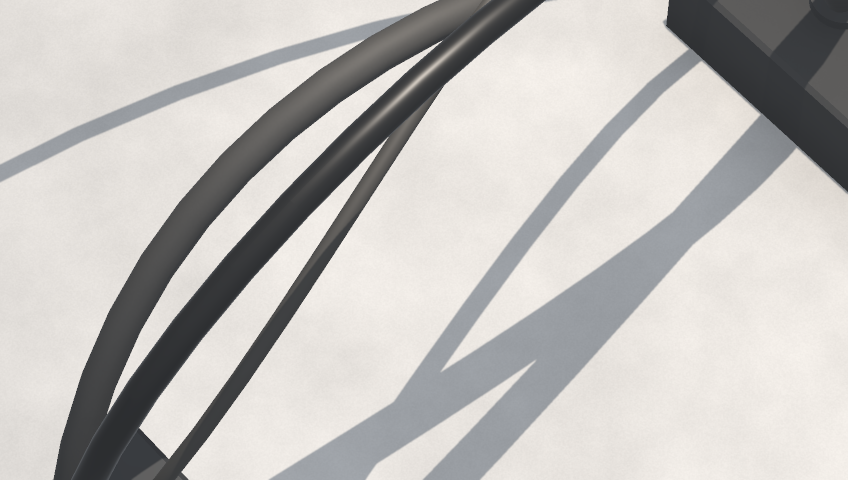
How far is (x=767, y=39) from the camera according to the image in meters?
1.34

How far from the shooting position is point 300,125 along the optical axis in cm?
107.9

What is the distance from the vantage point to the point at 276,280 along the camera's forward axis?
53.14 inches

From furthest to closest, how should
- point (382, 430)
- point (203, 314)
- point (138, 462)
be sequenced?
1. point (382, 430)
2. point (138, 462)
3. point (203, 314)

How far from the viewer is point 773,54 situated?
4.391ft

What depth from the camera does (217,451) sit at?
1318 mm

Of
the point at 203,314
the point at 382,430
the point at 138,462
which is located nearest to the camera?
the point at 203,314

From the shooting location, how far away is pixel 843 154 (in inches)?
52.89

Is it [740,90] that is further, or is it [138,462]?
[740,90]

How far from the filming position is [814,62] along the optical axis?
1336 millimetres

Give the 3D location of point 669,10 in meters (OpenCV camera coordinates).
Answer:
(0.097, -0.091, 1.384)

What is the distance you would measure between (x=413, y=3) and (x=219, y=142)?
0.10 metres

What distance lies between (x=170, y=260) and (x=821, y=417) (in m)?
0.33

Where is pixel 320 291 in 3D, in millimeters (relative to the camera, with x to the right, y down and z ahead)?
(-40, 20, 1347)

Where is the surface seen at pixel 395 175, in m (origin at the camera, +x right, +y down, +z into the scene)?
(-0.011, -0.025, 1.370)

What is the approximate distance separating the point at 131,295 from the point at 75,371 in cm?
24.1

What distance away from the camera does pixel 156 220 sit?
136.2 cm

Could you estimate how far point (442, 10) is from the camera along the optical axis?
3.573ft

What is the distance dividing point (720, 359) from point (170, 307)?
8.31 inches

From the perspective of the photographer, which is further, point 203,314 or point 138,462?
point 138,462

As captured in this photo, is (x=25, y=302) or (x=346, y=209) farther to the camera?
(x=25, y=302)

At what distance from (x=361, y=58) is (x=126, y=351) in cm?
12.2

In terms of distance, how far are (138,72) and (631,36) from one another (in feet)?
0.64
